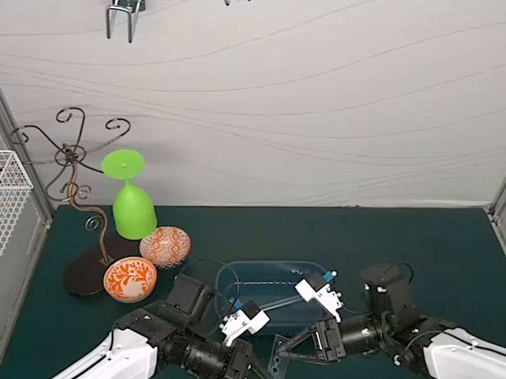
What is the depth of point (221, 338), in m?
0.749
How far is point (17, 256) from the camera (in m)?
1.177
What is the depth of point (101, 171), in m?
0.837
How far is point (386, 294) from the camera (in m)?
0.691
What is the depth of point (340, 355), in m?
0.705
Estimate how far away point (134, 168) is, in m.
0.845
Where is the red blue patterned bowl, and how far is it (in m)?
(169, 247), 1.145 m
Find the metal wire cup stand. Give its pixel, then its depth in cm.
(85, 273), 107.4 cm
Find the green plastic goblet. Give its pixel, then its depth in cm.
(133, 215), 90.9 cm
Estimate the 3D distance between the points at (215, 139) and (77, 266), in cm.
43.6
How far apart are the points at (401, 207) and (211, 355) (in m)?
0.775
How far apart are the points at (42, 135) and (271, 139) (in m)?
0.496
